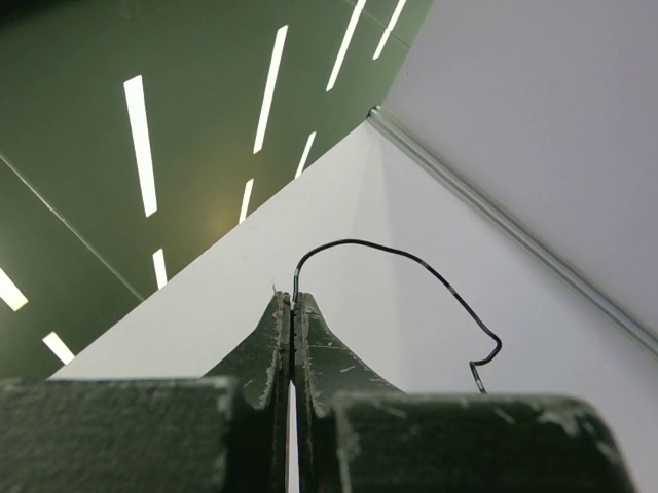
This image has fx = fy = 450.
1. Quick one: the surface at 434,84 or the surface at 540,40, which is farther out from the camera?
surface at 434,84
2. Quick one: the surface at 92,31 or the surface at 402,109, which is farther out from the camera?
surface at 92,31
3. what depth is the surface at 475,108 at
(Unit: cm) Roughly is fine. Number only.
92
4. distance from camera to the surface at 538,367? (Unit: cm) Roughly is fine. Number only.
89
5. Measure the surface at 540,40 to the surface at 402,109, straight line. (Unit: cm) Roughly is fine. Number only.
33
6. Could you estimate how far the surface at 561,357 is from the camera? (Unit: cm) Roughly is fine. Number only.
91
